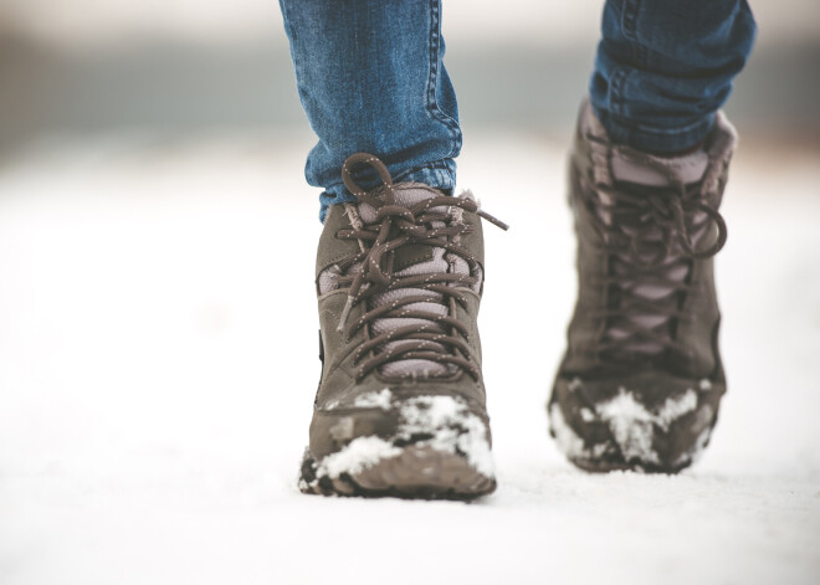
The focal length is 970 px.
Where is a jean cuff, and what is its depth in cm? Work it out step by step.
Pixel: (413, 175)
Edge pixels: (319, 199), (455, 172)
Size in pixels = sqrt((455 - 319)^2 + (199 - 172)^2) = 139 px
Real size ≈ 8.2 cm
Distance from the camera = focal length * real size / size in pixels = 970 * 8.2 / 139 = 57.2 cm
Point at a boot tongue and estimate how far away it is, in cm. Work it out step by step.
Pixel: (672, 267)
Edge pixels: (645, 352), (662, 158)
Size in pixels = sqrt((662 - 645)^2 + (352 - 158)^2) = 195 px
Real size ≈ 12.8 cm
Distance from the camera = focal length * real size / size in pixels = 970 * 12.8 / 195 = 63.7 cm
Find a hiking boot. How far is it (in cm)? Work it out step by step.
Pixel: (642, 304)
Edge pixels: (630, 468), (652, 155)
Size in pixels = sqrt((652 - 630)^2 + (468 - 155)^2) = 314 px
Real size ≈ 21.0 cm
Distance from the camera = focal length * real size / size in pixels = 970 * 21.0 / 314 = 64.9 cm
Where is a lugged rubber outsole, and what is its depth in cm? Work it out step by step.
Pixel: (401, 477)
Edge pixels: (300, 480), (493, 477)
Size in pixels = sqrt((493 - 300)^2 + (480 - 477)^2) = 193 px
Real size ≈ 9.4 cm
Distance from the camera = focal length * real size / size in pixels = 970 * 9.4 / 193 = 47.2 cm
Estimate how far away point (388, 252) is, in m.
0.545
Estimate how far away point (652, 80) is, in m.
0.620
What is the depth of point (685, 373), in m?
0.642
